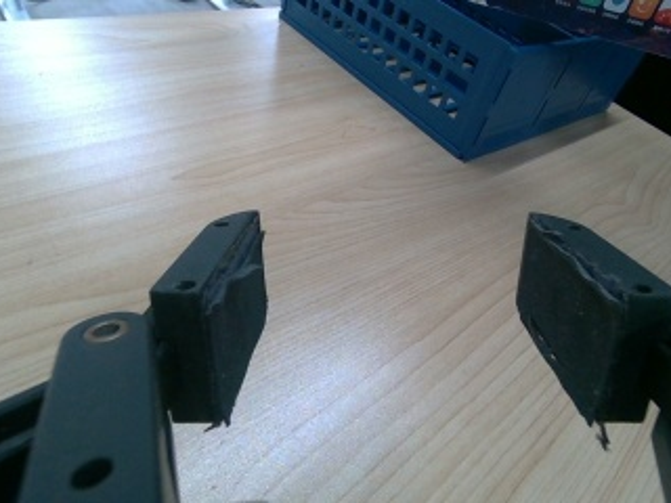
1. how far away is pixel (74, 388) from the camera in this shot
The estimated depth of pixel (74, 388) from the camera is 2.5 in.
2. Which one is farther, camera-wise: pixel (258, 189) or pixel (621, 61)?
Of pixel (258, 189) and pixel (621, 61), the more remote from the camera is pixel (621, 61).
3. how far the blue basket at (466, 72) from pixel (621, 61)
The distance from the blue basket at (466, 72) to pixel (621, 61) is 7.8 in.
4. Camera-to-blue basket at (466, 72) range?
Relative to the camera, the blue basket at (466, 72) sits at a depth of 12.1 in.
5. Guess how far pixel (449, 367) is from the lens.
The range from the camera to pixel (449, 367) is 8.4 in.
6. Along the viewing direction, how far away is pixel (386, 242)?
Looking through the camera, pixel (386, 242) is about 10.4 in away.
